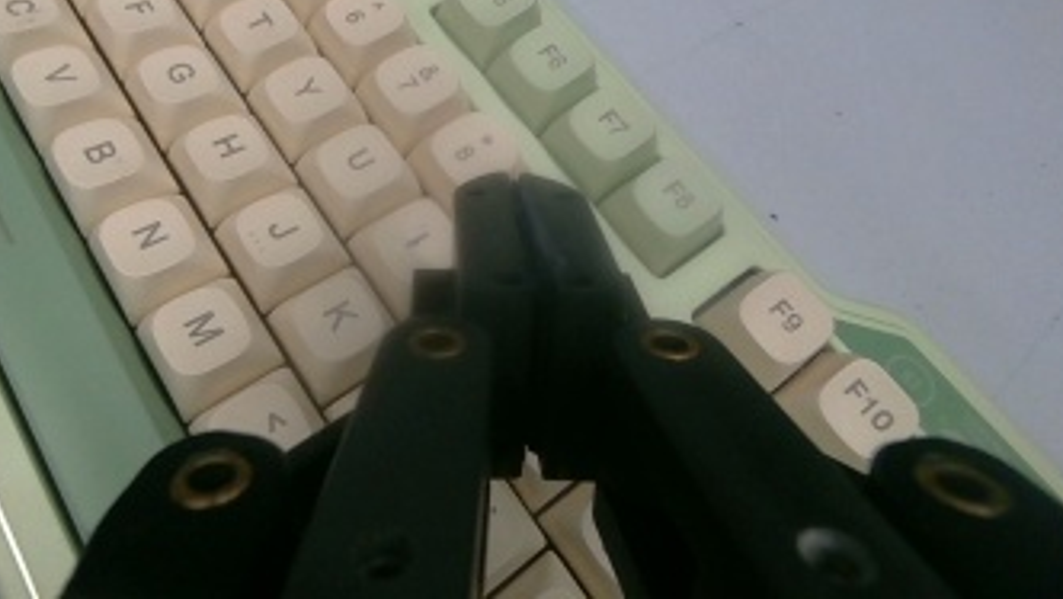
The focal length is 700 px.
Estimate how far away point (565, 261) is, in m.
0.08
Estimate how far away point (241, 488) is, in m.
0.06
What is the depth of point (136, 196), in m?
0.12
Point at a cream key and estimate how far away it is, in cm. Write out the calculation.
Pixel: (264, 100)
Edge pixels: (268, 126), (340, 84)
Apparent size = √((340 − 268)² + (126 − 84)²) = 83 px
True size ≈ 1.6 cm
Depth = focal length × true size ÷ apparent size = 700 × 1.6 ÷ 83 = 13.5 cm
